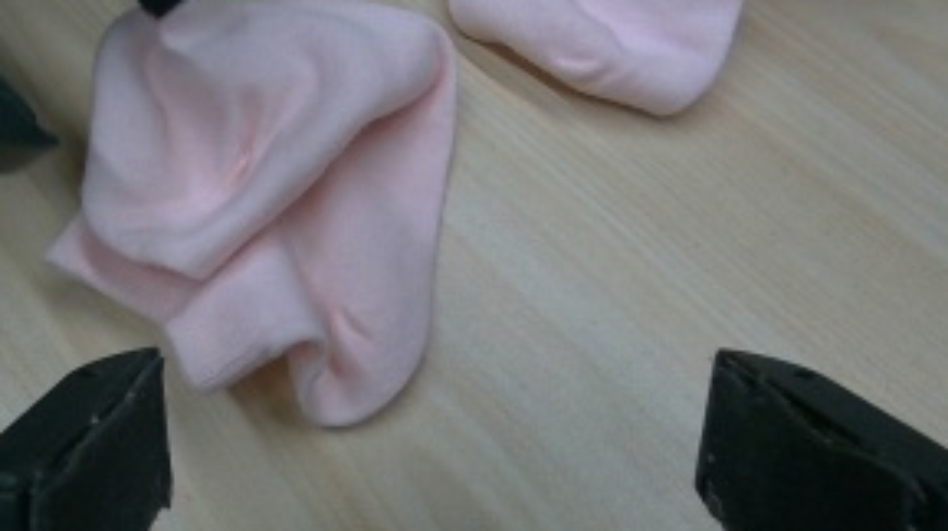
Is the width of the pink sock at pixel <254, 227> above 200 millimeters? (Y/N)
N.
Compute the depth of the pink sock at pixel <254, 227> in camera coordinates.
144 millimeters.
